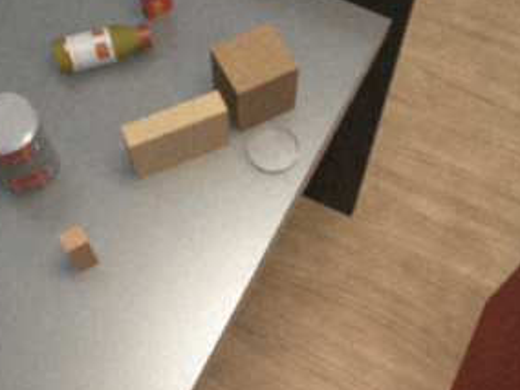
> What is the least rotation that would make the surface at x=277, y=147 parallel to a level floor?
0°
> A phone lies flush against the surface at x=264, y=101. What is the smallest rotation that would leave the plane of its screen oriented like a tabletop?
90°
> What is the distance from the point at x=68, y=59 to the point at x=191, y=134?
19 centimeters
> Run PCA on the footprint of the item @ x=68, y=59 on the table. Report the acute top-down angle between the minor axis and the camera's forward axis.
17°
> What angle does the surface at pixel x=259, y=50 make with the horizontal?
0°
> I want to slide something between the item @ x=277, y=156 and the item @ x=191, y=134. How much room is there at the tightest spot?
2 centimeters
